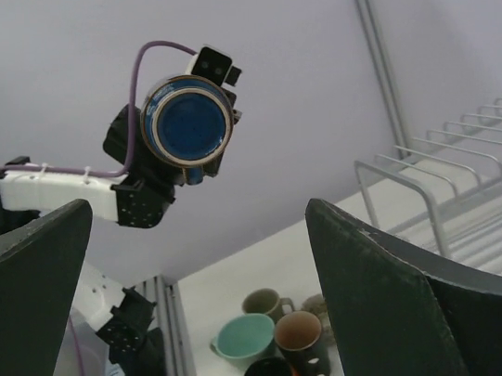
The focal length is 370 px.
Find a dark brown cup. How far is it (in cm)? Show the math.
Pixel: (299, 330)
Edges: (280, 350), (323, 341)
Span in pixels = sqrt((323 - 280)^2 + (350 - 341)^2) = 44 px
Real span: about 5.7 cm
Distance from the camera = focal length * real span / span in pixels = 370 * 5.7 / 44 = 47.9 cm
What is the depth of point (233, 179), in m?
0.908
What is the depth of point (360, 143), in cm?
94.8
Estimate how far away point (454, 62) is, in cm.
70.6
